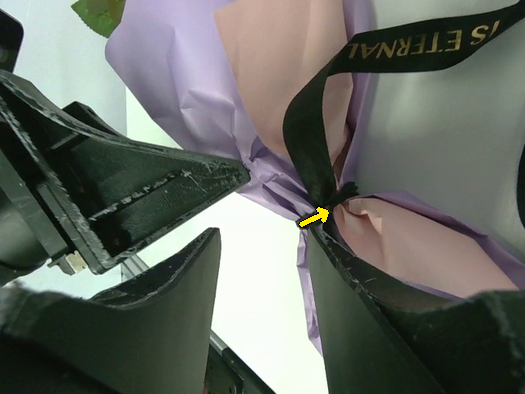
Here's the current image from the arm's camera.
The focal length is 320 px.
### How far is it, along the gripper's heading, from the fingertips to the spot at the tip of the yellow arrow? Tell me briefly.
0.024 m forward.

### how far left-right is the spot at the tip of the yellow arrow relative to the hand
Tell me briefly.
0.034 m right or so.

